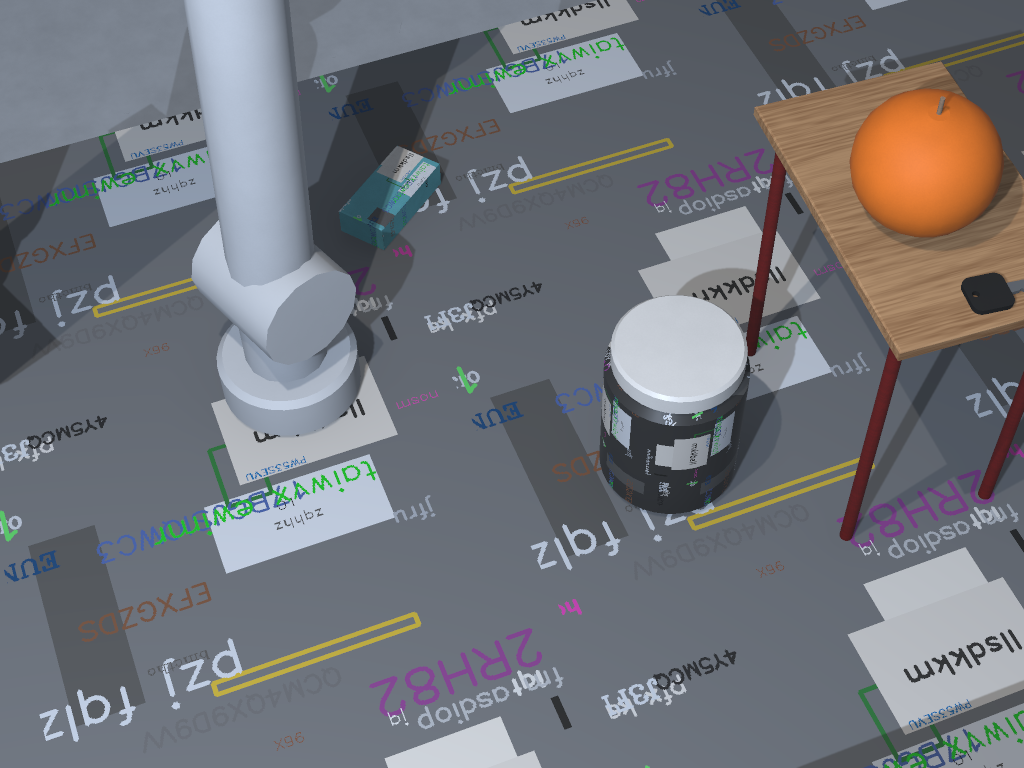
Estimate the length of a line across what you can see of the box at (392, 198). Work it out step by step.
Physical size ≈ 4.0 cm
Endpoints: (368, 178), (412, 215)
Apparent size = √((412 − 368)² + (215 − 178)²) = 57 px
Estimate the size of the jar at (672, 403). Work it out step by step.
Physical size ≈ 13.4 cm
Endpoints: (662, 512), (684, 295)
Apparent size = √((684 − 662)² + (512 − 295)²) = 218 px
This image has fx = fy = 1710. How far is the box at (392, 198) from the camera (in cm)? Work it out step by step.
Distance = focal length × physical size / apparent size = 1710 × 4.0 / 57 = 120.0 cm
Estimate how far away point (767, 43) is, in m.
1.288
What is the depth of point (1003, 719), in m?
0.954
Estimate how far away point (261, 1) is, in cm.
83.1
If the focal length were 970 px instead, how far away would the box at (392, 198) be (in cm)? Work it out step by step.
Distance = focal length × physical size / apparent size = 970 × 4.0 / 57 = 68.1 cm
